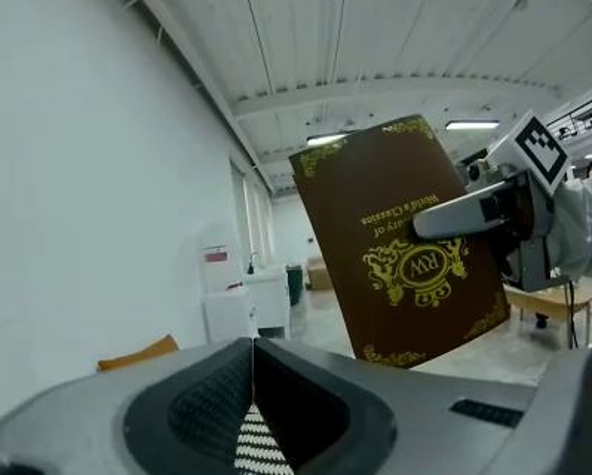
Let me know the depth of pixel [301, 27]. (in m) It's about 1.440 m away.
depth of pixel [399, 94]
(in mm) It's about 2417 mm away.
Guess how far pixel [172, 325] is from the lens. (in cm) About 101.9 cm from the camera.
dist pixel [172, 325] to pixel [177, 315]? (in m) Just about 0.072 m.
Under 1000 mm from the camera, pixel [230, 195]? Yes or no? No.
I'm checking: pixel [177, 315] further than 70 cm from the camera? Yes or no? Yes.
